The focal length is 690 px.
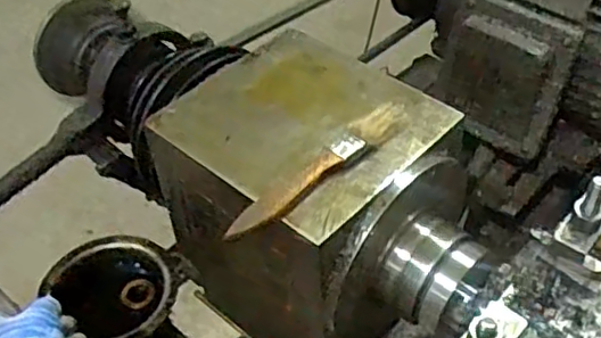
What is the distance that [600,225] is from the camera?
19.01 inches

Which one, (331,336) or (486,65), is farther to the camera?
(486,65)

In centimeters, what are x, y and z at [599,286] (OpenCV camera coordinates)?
(21.4, 8.4, 49.1)

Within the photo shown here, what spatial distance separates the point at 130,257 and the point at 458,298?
1.296 ft

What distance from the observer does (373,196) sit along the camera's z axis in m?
0.436

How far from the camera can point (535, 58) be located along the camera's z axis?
61.1 centimetres

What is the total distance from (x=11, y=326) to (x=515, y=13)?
504 mm

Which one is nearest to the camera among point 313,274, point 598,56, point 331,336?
point 313,274

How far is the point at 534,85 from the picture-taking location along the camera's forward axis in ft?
2.066

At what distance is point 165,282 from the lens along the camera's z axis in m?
0.700

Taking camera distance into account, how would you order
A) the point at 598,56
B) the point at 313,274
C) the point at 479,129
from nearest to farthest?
the point at 313,274 < the point at 598,56 < the point at 479,129

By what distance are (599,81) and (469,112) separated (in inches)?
4.88

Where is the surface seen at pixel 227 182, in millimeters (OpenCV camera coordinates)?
(-48, 9, 455)

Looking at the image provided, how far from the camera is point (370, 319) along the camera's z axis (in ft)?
1.652

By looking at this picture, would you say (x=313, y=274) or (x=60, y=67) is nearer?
(x=313, y=274)

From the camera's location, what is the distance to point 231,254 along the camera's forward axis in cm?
52.7

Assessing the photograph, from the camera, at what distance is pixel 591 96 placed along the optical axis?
66.2 centimetres

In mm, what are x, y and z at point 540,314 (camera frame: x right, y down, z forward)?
(168, 102, 481)

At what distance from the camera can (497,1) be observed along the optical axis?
2.100ft

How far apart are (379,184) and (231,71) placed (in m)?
0.165

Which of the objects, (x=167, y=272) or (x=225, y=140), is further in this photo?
(x=167, y=272)

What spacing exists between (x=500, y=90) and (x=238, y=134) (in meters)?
0.291

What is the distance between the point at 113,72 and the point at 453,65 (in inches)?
13.03
